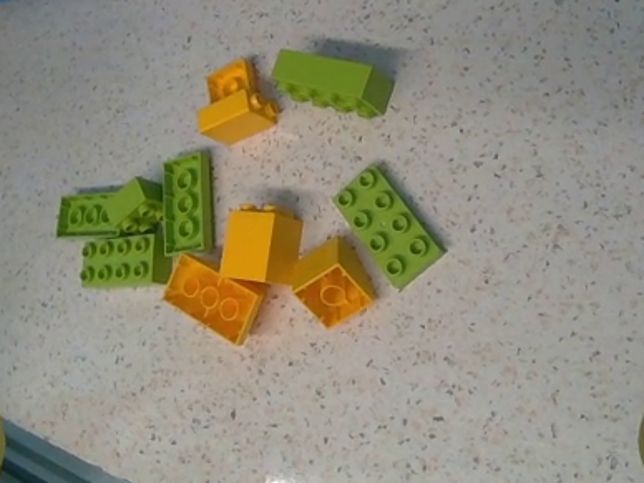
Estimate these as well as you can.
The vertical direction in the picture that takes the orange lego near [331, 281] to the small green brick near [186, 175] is up.
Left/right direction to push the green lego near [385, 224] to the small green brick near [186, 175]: left.
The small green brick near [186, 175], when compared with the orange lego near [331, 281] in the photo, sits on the left.
